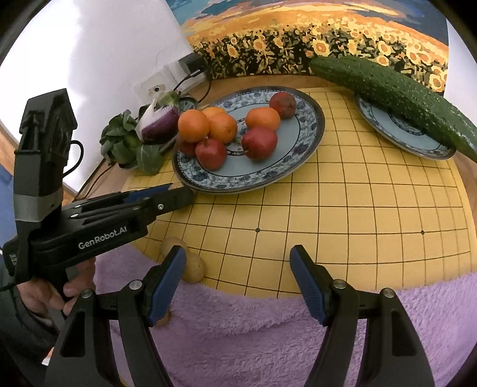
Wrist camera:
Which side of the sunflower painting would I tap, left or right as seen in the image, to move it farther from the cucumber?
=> Right
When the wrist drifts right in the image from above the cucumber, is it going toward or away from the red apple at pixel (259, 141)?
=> Away from
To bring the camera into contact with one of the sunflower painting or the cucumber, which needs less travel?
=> The cucumber
